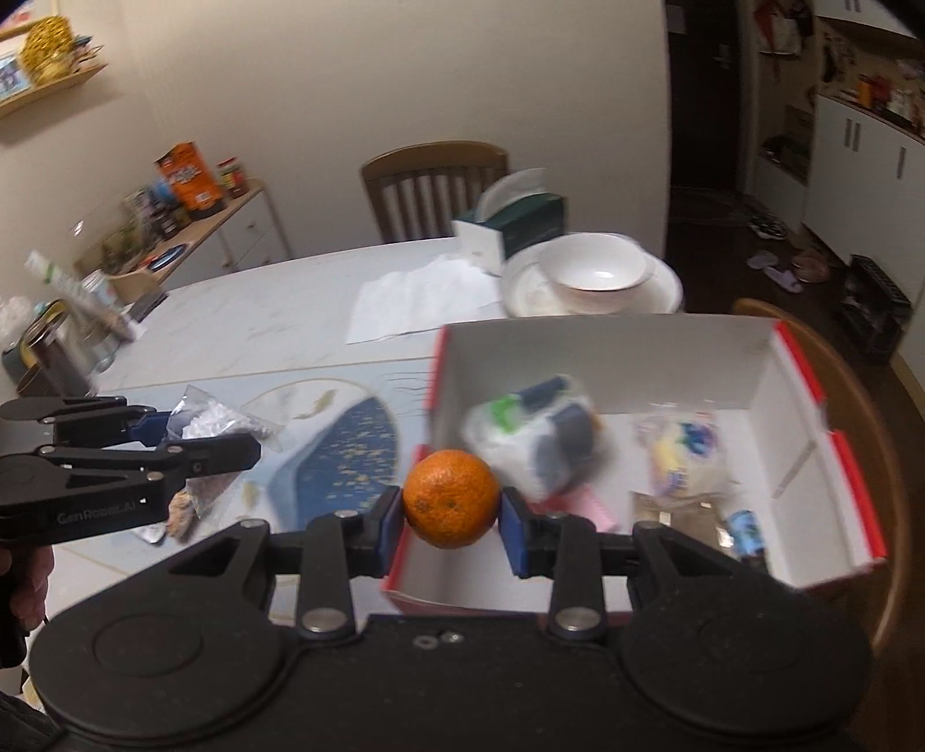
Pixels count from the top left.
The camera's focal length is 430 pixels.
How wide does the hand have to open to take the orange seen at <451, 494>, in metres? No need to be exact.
The real width of the orange seen at <451, 494> is roughly 0.03 m.

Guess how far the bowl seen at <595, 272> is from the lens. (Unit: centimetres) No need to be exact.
The camera is separated from the bowl seen at <595, 272> by 43 cm.

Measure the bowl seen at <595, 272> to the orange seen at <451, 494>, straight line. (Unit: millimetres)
Straight-line distance, the bowl seen at <595, 272> to the orange seen at <451, 494>: 370 mm.

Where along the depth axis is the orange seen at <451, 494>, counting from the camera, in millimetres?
The camera is separated from the orange seen at <451, 494> by 133 mm.

